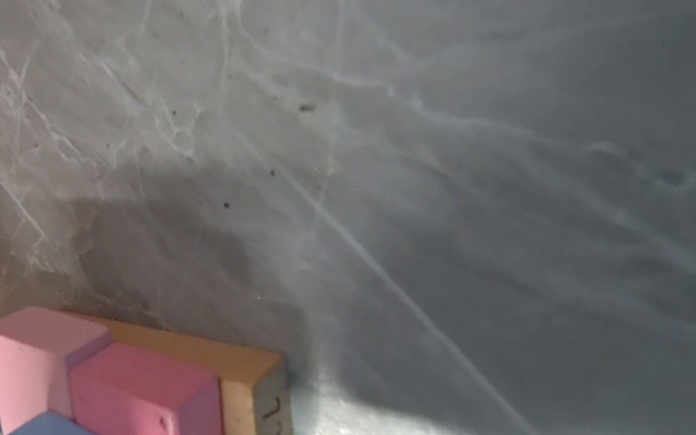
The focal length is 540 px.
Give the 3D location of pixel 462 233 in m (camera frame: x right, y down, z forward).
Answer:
(0.017, 0.003, 0.096)

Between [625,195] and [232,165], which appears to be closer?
[625,195]

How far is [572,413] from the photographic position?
0.315 ft

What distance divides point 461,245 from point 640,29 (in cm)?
3.5

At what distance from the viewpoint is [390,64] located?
9.4cm

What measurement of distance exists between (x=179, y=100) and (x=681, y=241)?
85 mm

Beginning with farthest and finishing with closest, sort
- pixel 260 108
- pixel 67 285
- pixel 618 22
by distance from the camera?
pixel 67 285 → pixel 260 108 → pixel 618 22

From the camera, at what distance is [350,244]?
103 mm

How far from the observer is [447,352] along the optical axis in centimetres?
10.1

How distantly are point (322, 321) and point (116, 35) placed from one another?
0.073m

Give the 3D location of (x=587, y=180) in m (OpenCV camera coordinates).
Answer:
(0.032, -0.005, 0.088)

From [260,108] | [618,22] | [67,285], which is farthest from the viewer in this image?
[67,285]

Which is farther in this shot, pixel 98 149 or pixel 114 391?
pixel 98 149

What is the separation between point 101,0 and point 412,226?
80mm

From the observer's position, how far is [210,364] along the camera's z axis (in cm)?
10.9

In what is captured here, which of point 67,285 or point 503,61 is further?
point 67,285

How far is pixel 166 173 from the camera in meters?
0.115

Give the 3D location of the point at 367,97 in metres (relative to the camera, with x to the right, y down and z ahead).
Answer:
(0.002, -0.019, 0.096)

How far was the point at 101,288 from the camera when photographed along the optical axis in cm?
13.0

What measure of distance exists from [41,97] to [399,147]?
9.2 cm

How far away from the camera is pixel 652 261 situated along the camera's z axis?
0.288 ft

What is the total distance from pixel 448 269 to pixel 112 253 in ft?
0.263

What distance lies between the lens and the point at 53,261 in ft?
0.445
